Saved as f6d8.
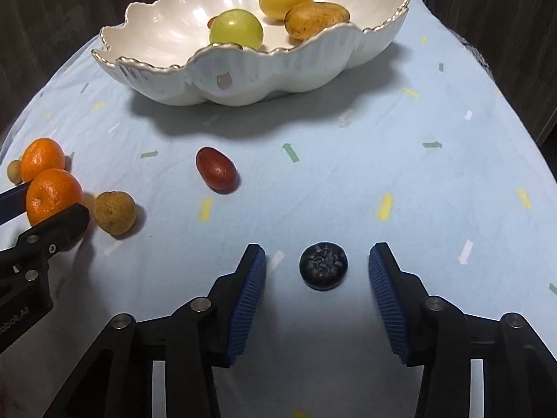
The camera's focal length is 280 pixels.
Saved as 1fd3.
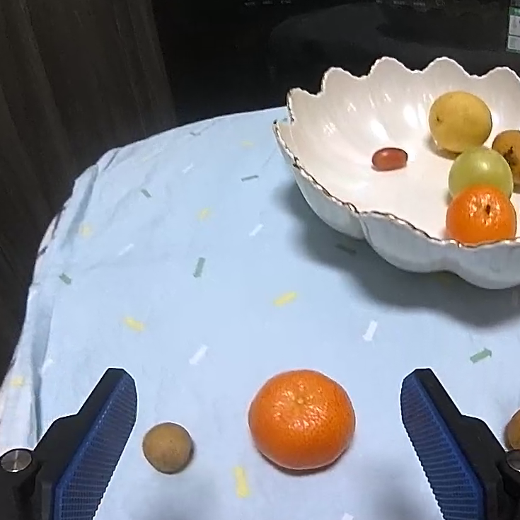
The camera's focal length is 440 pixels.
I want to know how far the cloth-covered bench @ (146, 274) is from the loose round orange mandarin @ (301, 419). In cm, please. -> Just about 15.8 cm.
